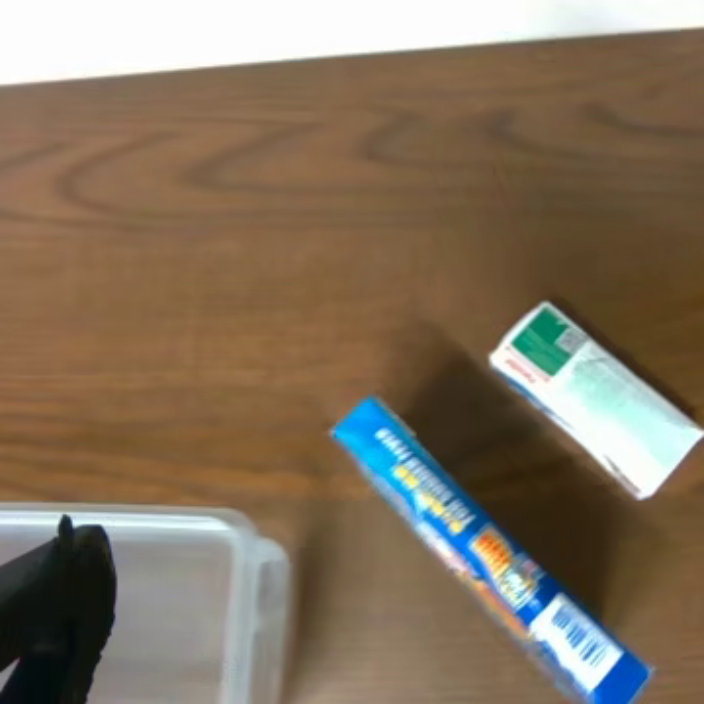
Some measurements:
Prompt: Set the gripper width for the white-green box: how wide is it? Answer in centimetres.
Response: roughly 5 cm

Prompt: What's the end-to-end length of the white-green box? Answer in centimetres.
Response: roughly 12 cm

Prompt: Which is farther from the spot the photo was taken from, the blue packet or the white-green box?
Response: the white-green box

